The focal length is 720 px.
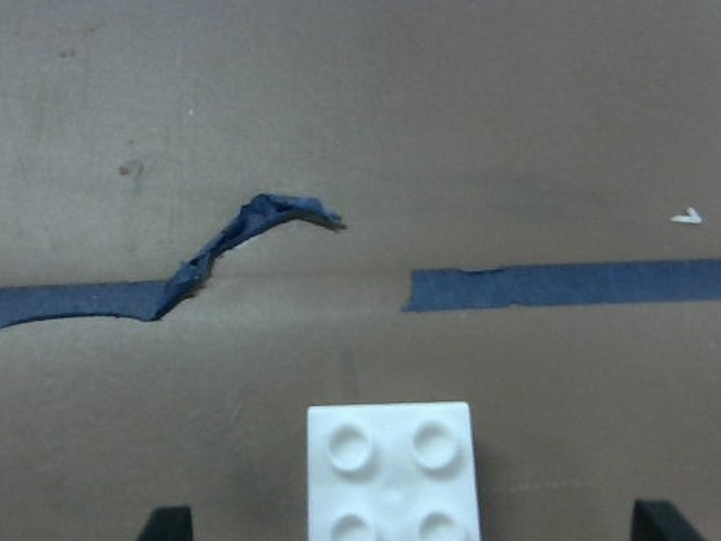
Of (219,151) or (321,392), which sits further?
(219,151)

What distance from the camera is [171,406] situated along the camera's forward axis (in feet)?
0.529

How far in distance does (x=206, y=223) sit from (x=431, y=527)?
3.47 inches

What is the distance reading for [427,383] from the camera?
6.43 inches

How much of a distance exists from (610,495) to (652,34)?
0.397 feet

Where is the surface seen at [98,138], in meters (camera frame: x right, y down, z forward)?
(-0.067, -0.034, 0.183)

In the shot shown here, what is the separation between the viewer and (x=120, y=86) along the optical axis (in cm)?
18.9

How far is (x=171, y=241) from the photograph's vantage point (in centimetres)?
17.4

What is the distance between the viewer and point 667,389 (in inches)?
6.40

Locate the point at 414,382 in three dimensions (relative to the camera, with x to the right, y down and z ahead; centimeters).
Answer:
(1.2, 2.5, 16.3)

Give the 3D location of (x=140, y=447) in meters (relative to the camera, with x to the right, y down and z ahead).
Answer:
(-0.048, 0.039, 0.158)

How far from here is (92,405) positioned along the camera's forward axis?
0.529 ft

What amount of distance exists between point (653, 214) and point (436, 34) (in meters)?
0.074

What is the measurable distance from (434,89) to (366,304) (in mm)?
61

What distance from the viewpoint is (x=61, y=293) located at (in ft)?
0.557

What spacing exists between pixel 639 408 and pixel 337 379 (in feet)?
0.222

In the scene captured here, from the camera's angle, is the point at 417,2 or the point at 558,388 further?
the point at 417,2

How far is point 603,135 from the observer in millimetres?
184

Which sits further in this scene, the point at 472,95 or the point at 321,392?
the point at 472,95

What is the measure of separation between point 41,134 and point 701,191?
0.548 ft

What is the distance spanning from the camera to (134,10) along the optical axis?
0.645 feet
